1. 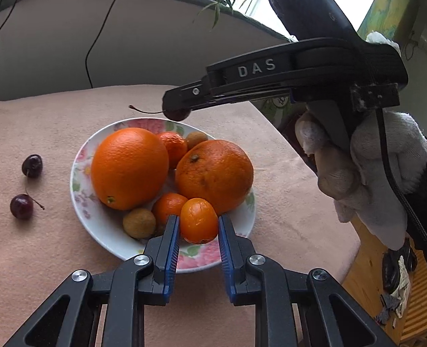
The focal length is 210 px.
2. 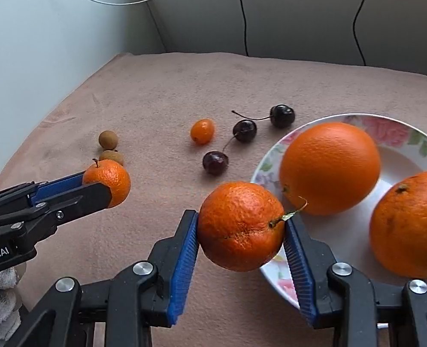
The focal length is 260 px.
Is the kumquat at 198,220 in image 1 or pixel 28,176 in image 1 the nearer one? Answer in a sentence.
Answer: The kumquat at 198,220 in image 1 is in front.
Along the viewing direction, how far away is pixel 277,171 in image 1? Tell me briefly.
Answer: Estimated at 12.6 inches.
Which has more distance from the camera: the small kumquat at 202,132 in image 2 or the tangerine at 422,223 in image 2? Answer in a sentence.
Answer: The small kumquat is the more distant one.
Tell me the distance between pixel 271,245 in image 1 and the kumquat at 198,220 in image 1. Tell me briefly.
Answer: About 5.4 inches apart.
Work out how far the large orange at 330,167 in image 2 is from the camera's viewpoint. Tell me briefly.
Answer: Approximately 6.0 inches.
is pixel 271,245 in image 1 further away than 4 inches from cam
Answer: yes
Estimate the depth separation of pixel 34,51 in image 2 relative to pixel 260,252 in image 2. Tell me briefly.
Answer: Something like 10.9 inches.
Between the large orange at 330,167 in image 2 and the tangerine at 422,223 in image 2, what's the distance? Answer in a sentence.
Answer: It's about 2.7 inches.
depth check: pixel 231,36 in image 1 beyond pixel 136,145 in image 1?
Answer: yes
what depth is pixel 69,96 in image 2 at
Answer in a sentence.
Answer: It's 18.9 inches away.
